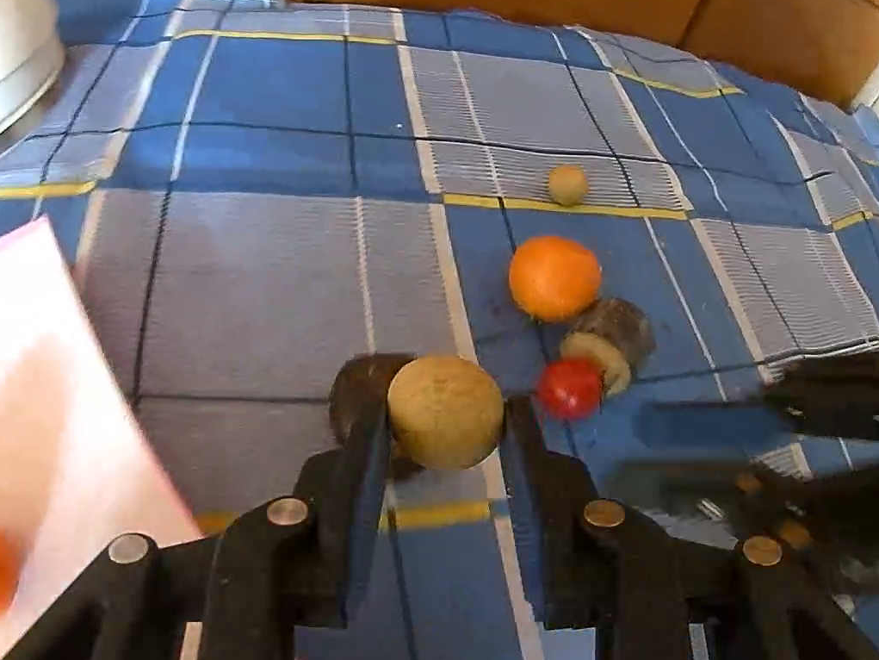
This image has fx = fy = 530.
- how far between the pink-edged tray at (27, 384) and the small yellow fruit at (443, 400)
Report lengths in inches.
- Around 7 inches
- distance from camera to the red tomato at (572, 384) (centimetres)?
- Around 20 centimetres
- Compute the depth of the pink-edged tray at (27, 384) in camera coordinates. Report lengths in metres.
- Around 0.16 metres
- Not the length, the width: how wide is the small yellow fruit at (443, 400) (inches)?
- Around 1 inch
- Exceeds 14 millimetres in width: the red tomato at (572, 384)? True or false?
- True
